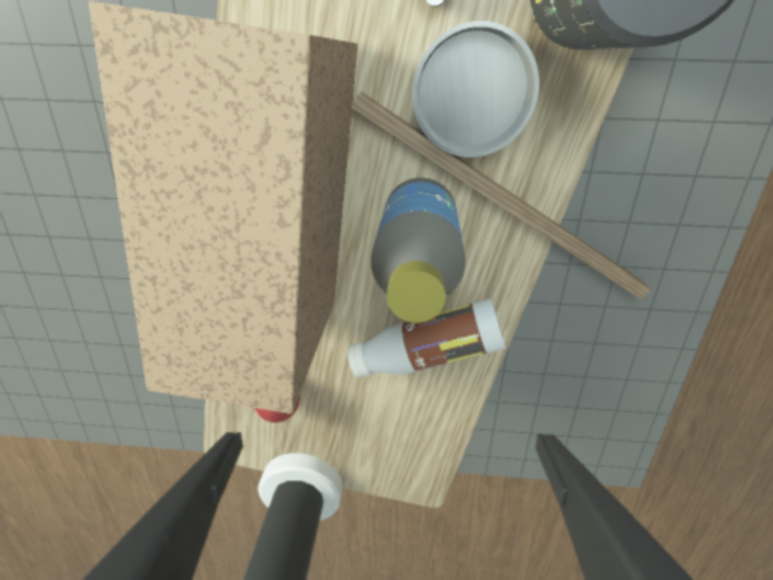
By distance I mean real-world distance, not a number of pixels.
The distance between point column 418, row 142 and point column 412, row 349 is 6.3 in.
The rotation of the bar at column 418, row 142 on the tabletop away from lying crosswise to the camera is 32°.
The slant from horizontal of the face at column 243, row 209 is 0°.
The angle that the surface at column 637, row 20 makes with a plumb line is 90°.
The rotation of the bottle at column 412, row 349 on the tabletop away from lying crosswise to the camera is 21°.
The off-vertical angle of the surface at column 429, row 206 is 0°.
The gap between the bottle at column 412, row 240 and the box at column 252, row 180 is 1.3 in.
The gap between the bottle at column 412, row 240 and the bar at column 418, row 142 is 0.5 in.
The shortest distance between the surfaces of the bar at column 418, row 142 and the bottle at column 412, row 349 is 2.6 in.
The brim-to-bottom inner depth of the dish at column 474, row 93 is 0.6 in.
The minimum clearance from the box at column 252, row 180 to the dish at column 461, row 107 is 1.6 in.
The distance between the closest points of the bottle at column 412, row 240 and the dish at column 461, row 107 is 1.0 in.
